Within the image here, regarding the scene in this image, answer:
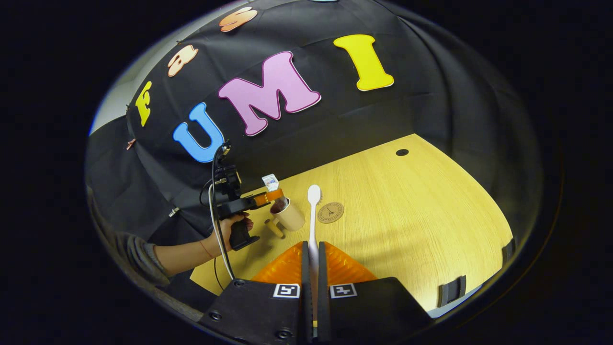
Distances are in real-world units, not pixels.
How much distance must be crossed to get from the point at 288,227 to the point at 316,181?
28.0cm

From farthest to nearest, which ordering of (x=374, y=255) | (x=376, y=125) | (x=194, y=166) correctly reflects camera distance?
1. (x=194, y=166)
2. (x=376, y=125)
3. (x=374, y=255)

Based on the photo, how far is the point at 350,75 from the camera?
1.535 ft

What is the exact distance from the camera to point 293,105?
1.858ft

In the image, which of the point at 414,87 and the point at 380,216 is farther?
the point at 414,87

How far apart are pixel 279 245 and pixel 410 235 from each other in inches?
14.08

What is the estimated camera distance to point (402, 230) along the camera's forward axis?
0.914 feet

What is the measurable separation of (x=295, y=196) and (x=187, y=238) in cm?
98.2

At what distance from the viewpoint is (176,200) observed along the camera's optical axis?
0.807 m

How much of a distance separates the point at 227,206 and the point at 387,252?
1.175ft

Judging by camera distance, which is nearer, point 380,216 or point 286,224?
point 380,216

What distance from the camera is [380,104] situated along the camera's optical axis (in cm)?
54.3

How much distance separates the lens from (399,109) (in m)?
0.545

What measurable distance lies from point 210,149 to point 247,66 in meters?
0.501

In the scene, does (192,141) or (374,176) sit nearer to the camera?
(374,176)

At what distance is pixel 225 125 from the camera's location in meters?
0.605

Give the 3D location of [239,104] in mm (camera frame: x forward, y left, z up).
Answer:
(546, 289, 354)

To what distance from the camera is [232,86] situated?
48.3 cm

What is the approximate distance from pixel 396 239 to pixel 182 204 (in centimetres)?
123.1

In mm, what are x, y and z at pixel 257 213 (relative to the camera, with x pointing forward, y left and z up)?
(654, 222, -184)

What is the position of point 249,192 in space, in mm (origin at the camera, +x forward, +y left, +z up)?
(909, 361, -105)

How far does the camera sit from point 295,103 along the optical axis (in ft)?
1.846

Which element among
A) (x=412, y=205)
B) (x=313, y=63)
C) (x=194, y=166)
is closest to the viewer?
(x=412, y=205)
